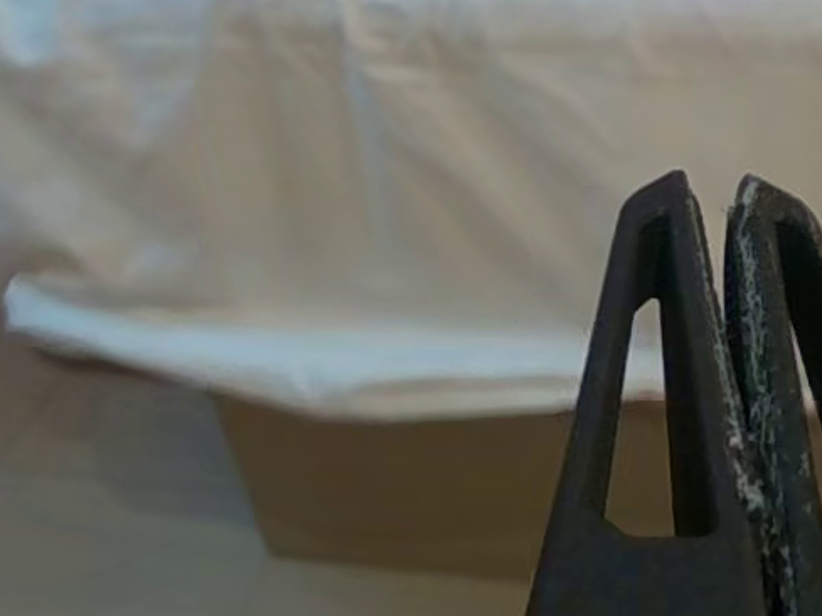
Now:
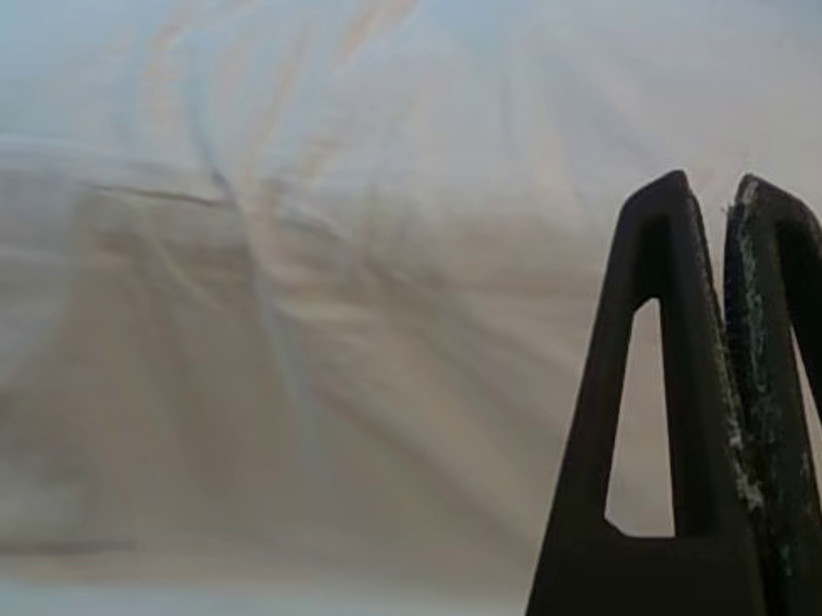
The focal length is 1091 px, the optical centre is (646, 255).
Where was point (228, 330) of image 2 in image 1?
[322, 95]
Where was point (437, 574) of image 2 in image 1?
[474, 295]
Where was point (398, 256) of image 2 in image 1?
[451, 26]
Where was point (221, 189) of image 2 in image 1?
out of view
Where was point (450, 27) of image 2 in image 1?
out of view
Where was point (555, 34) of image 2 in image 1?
out of view
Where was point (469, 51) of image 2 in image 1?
out of view
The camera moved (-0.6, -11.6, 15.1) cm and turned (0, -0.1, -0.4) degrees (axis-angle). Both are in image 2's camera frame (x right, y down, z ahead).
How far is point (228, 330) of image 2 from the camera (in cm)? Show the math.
Match in image 1: (322, 95)
Lens distortion: small
Without the rotation = (322, 95) rotated by (0, 0.1, 0.4) degrees = (325, 93)
Disparity in y = 93 - 330 = -237 px
Pixels from centre = 93 - 255 = -162 px
Depth = (focal length * move down - pixels from centre * move ahead) / disparity = (1091 * (-11.6) - (-162) * 15.1) / (-237) = (-12655.6 - (-2446.2)) / (-237) = -10209.4 / (-237) = 43.1 cm
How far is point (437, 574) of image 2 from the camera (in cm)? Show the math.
Match in image 1: (474, 295)
Lens distortion: small
Without the rotation = (474, 295) rotated by (0, 0.1, 0.4) degrees = (476, 294)
Disparity in y = 294 - 574 = -280 px
Pixels from centre = 294 - 255 = 39 px
Depth = (focal length * move down - pixels from centre * move ahead) / disparity = (1091 * (-11.6) - 39 * 15.1) / (-280) = (-12655.6 - 588.9) / (-280) = -13244.5 / (-280) = 47.3 cm
